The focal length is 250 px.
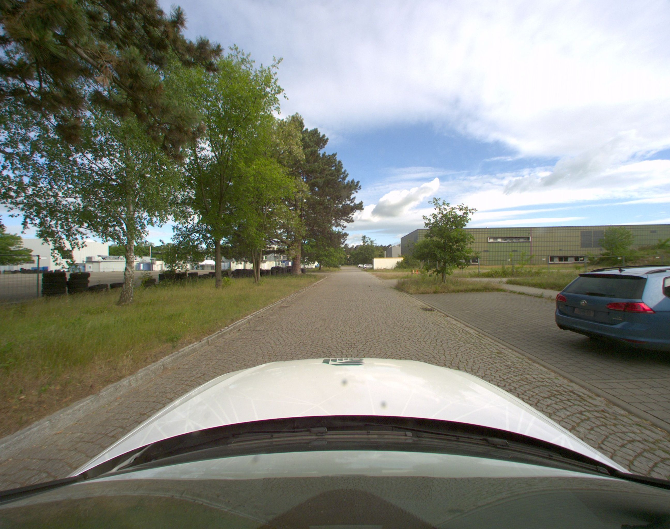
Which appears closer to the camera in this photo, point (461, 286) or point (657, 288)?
point (657, 288)

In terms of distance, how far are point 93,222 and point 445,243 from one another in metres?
15.7

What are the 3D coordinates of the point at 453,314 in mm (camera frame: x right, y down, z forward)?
(3667, 1638, 8103)

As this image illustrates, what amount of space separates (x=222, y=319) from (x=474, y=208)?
14.0m

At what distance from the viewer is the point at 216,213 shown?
12873 mm

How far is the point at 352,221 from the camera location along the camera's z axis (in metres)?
29.9

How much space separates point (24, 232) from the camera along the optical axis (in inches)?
293

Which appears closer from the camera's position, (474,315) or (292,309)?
(474,315)

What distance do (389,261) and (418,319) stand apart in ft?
150

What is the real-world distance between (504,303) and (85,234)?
14259 millimetres

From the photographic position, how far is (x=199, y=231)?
44.6ft

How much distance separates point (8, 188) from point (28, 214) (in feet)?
2.98

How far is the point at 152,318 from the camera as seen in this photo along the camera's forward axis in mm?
5881

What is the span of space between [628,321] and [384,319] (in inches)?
183

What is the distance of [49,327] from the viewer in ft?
16.1

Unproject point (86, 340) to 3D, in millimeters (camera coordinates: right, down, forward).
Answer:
(-4070, 1236, 4030)

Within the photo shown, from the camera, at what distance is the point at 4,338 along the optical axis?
4028 mm

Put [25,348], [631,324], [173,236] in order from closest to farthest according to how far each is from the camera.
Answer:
[25,348], [631,324], [173,236]

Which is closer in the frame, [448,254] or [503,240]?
[448,254]

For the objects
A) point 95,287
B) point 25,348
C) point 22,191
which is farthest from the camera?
point 95,287

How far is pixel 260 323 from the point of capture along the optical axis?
23.5ft

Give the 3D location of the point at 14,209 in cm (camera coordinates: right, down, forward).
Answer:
(-984, -160, 759)

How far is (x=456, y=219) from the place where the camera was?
14.9 meters
